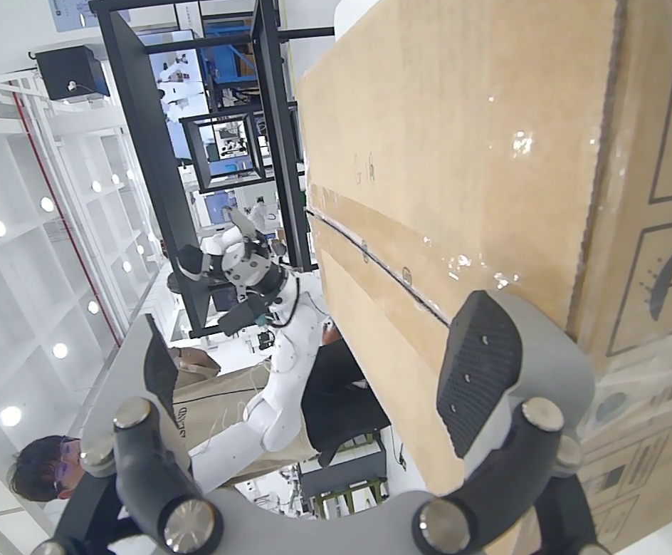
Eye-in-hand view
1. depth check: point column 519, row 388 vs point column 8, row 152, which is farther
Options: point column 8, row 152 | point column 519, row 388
point column 8, row 152
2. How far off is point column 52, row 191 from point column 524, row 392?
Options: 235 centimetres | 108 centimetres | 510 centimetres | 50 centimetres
510 centimetres
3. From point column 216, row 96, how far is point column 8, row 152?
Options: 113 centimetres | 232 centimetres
232 centimetres
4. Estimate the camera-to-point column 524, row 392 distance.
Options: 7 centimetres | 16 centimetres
7 centimetres
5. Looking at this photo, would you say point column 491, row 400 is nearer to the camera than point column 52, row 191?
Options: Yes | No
Yes
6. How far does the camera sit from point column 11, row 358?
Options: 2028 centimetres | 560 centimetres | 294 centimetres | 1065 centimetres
294 centimetres
